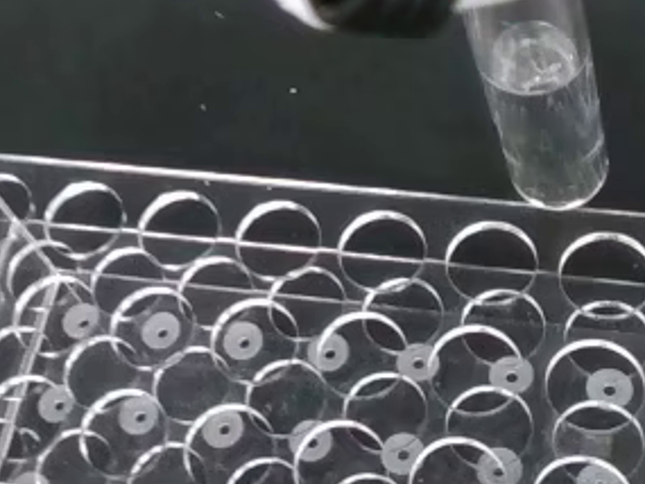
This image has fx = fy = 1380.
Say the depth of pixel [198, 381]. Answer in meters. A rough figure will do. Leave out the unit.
0.38
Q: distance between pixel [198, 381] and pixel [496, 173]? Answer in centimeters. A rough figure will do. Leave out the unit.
10
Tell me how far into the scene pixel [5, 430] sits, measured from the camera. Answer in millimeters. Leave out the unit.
377
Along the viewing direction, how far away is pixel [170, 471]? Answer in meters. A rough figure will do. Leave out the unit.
0.37
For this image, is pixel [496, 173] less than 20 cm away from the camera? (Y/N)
N.
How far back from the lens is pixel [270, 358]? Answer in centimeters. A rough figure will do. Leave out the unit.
37
